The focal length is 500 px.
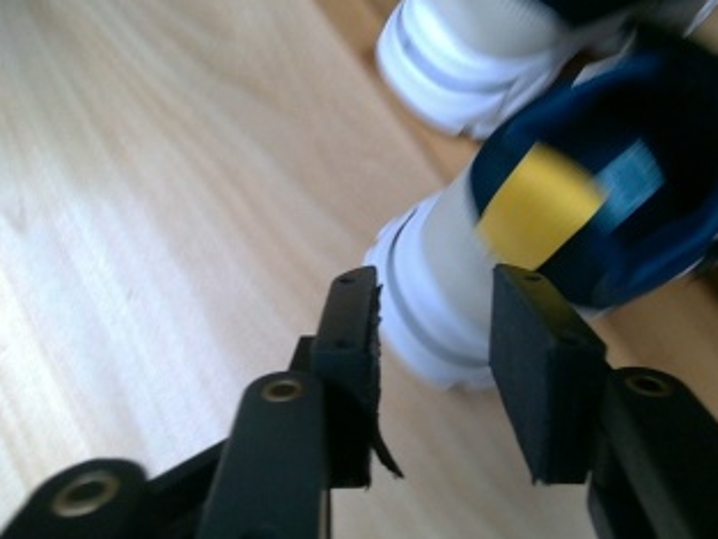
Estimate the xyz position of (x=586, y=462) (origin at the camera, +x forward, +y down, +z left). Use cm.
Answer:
(7.2, 2.9, -3.4)

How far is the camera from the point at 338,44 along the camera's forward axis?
26.7 cm

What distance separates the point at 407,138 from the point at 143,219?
133 millimetres

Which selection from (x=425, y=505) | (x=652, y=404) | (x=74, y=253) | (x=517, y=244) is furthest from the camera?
(x=74, y=253)

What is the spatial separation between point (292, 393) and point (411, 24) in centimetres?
19.9

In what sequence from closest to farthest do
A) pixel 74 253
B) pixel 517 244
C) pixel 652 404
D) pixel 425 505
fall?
pixel 652 404
pixel 517 244
pixel 425 505
pixel 74 253

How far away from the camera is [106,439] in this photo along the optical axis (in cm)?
21.3

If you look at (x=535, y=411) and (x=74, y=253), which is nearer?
(x=535, y=411)

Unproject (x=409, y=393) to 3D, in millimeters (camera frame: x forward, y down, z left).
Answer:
(220, 55, -23)

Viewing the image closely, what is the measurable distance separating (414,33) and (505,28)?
42 mm

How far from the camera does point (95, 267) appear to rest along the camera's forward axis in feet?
0.76

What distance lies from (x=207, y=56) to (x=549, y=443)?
0.843ft

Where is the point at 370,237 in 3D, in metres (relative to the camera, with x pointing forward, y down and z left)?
(0.239, -0.015, -0.006)

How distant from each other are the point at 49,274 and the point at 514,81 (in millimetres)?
226

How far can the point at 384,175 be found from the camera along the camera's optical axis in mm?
248

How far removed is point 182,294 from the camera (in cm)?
23.0

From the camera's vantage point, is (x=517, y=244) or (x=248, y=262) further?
(x=248, y=262)

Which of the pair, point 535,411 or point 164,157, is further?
point 164,157

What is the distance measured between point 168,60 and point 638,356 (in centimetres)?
27.4

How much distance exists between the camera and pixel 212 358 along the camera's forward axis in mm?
223

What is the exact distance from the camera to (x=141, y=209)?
24.0 cm

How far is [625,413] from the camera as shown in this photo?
6.1 centimetres

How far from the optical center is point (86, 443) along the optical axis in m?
0.21
